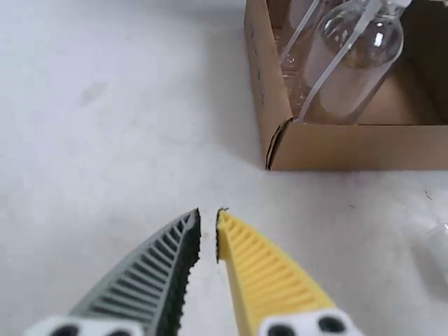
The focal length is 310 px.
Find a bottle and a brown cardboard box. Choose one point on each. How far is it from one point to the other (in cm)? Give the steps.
Bottle: pixel (355, 47), depth ≈ 15.7 cm
Brown cardboard box: pixel (400, 133), depth ≈ 18.5 cm
Offset in the image plane ≈ 5.5 cm
Depth offset = 18.5 − 15.7 = 2.8 cm
Total distance = √(offset in the image plane² + depth offset²) = √(5.5² + 2.8²) = 6.2 cm
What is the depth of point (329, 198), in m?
0.211
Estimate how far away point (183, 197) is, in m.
0.203
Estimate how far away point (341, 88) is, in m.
0.174
